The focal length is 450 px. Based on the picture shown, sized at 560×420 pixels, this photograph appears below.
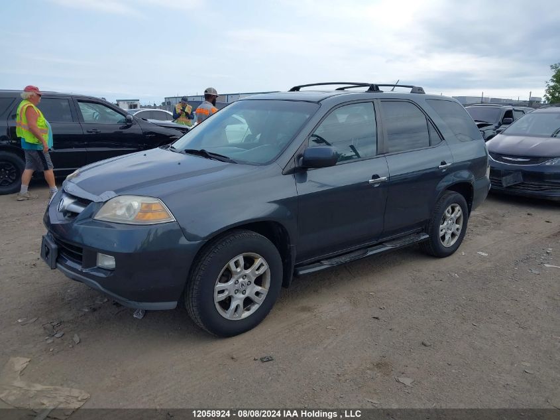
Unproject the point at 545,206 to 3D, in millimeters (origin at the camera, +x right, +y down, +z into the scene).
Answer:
(4622, -69, 7770)

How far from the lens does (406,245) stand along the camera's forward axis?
4.45 m

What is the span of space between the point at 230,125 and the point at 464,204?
280 cm

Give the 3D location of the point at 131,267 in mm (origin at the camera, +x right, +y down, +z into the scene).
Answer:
(-938, 360, 2814)

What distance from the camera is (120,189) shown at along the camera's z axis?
308cm

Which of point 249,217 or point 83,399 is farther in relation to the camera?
point 249,217

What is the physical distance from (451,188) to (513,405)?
2.79m

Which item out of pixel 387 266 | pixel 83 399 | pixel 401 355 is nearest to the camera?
pixel 83 399

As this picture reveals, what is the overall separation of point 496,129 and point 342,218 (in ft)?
30.6

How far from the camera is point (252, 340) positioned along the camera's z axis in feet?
10.8

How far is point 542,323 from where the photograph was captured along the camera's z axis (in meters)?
3.64

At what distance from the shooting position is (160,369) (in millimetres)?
2912

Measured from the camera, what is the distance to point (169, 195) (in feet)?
9.75

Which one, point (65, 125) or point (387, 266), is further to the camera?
point (65, 125)

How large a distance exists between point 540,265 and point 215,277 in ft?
12.5

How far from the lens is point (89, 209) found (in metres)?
3.04

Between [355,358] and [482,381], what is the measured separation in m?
0.81

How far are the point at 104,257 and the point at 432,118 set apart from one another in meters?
3.60

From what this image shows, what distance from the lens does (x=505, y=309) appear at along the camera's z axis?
3.86 metres

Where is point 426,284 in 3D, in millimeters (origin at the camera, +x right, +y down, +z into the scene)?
(1424, 728, 4332)

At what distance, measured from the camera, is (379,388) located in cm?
277

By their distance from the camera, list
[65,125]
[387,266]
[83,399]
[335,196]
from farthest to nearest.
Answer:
1. [65,125]
2. [387,266]
3. [335,196]
4. [83,399]

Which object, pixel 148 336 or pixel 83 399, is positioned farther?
pixel 148 336
